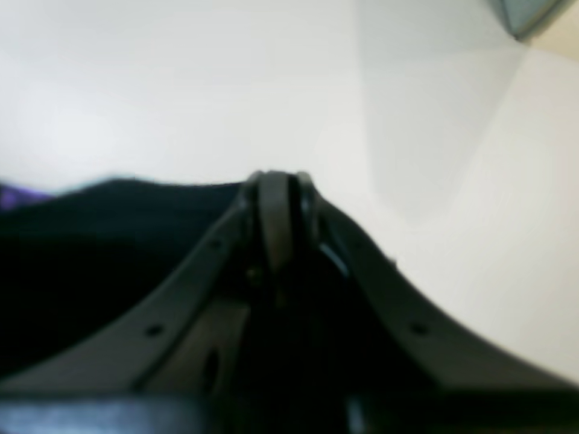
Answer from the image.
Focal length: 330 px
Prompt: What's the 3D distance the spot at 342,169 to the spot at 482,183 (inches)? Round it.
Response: Close to 5 inches.

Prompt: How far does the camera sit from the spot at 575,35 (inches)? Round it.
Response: 15 inches from the camera.

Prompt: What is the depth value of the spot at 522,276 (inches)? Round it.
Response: 11 inches.

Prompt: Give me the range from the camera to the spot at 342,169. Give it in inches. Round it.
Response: The camera is 10 inches from the spot at 342,169.

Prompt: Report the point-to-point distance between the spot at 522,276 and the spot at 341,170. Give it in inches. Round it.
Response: Around 7 inches, point to point.

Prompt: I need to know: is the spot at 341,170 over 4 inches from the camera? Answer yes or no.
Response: Yes

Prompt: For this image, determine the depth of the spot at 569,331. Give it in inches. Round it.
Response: 10 inches or so.

